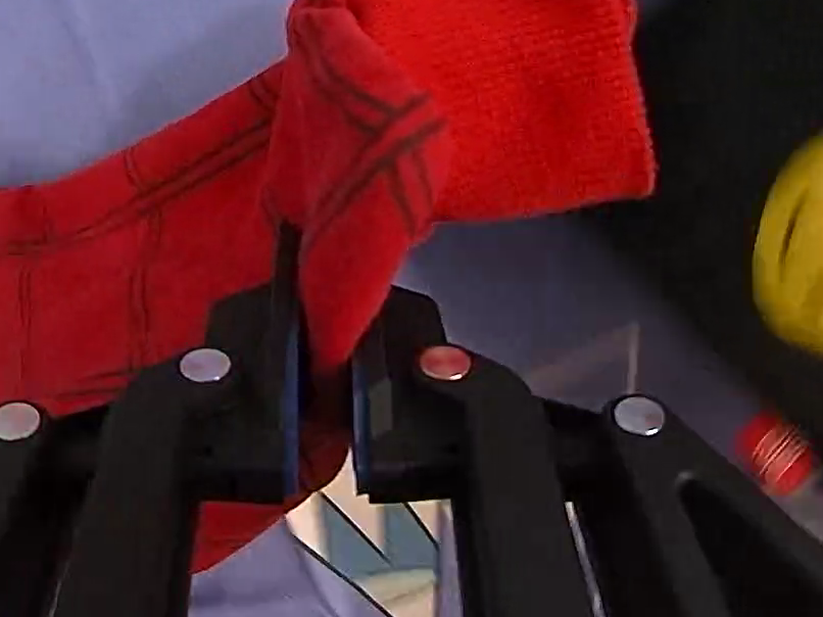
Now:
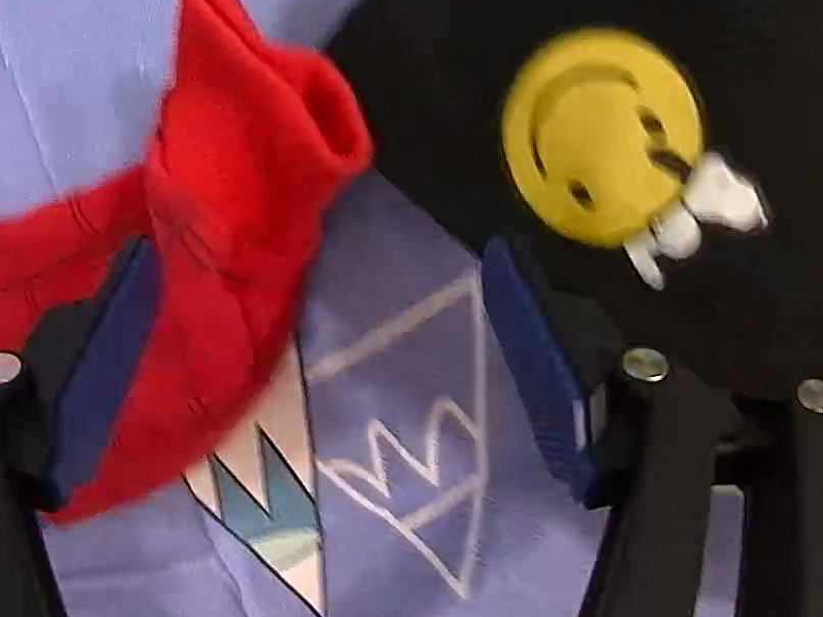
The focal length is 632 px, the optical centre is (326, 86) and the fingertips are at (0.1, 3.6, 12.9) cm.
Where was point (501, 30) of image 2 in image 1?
[785, 108]
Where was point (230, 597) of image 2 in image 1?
out of view
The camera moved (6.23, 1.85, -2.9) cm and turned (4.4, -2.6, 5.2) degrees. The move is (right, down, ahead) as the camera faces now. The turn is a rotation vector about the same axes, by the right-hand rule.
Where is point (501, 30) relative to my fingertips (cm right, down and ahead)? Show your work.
Same point in image 1: (785, 108)
Lens distortion: too large to triangulate
Estimated depth ≈ 14.2 cm
Right of the camera ≈ 4.1 cm
Down from the camera ≈ -1.3 cm
Offset = (right, down, depth) - fingertips = (4.1, -1.3, 14.2) - (0.1, 3.6, 12.9) = (4.0, -4.9, 1.3) cm
Would the fingertips close on that exact spot? no
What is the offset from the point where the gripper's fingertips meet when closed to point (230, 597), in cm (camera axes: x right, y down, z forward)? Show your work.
Same point in image 1: out of view, so can't triangulate
Estimated depth ≈ 18.3 cm
Right of the camera ≈ -3.7 cm
Down from the camera ≈ 19.8 cm
Offset = (right, down, depth) - fingertips = (-3.7, 19.8, 18.3) - (0.1, 3.6, 12.9) = (-3.8, 16.2, 5.4) cm
Would the fingertips close on that exact spot? no
